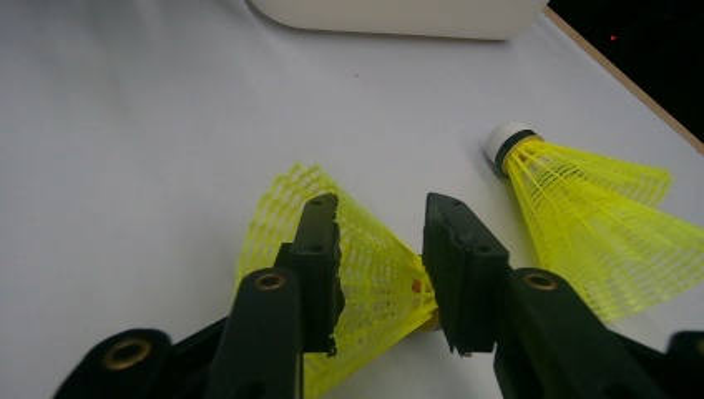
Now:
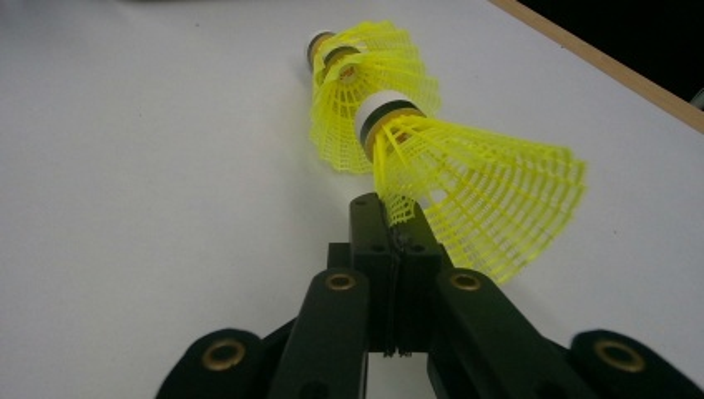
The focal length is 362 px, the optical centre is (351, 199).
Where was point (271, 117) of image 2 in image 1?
hidden
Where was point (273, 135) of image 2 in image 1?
hidden
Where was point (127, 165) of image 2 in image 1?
hidden
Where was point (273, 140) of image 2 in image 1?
hidden
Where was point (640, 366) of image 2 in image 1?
on the gripper
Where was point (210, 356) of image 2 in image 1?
on the gripper
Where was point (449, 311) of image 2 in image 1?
on the gripper
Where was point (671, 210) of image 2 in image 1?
out of view
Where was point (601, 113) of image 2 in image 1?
out of view
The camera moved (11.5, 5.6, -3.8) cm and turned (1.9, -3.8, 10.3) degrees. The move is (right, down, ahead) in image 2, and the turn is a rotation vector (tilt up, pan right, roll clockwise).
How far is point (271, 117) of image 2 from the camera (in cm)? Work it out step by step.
In image 1: hidden, so can't triangulate
Depth ≈ 20.9 cm
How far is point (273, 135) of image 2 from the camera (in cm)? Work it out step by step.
In image 1: hidden, so can't triangulate
Depth ≈ 20.0 cm
